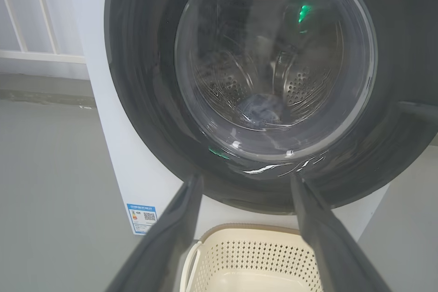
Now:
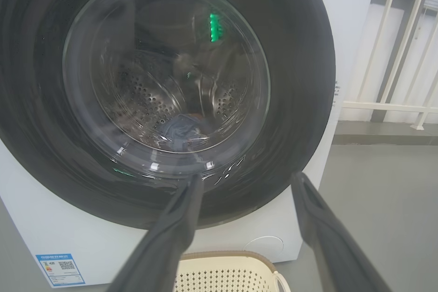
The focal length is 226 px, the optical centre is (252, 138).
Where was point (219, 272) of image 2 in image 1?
[278, 246]
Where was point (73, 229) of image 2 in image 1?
[161, 187]
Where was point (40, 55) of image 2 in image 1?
[158, 33]
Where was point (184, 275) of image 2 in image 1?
[246, 243]
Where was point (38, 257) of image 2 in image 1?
[128, 206]
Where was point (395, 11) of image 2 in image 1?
out of view
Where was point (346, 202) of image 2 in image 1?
[407, 204]
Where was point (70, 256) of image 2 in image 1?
[153, 209]
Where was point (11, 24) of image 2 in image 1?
[140, 5]
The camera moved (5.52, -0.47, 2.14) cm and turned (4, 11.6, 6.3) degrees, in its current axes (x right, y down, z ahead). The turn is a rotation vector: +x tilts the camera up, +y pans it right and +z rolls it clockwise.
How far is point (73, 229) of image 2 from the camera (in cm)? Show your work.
Match in image 1: (161, 187)
Lens distortion: too large to triangulate
Depth ≈ 39.8 cm
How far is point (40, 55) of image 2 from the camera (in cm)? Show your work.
Match in image 1: (158, 33)
Lens distortion: too large to triangulate
Depth ≈ 26.8 cm
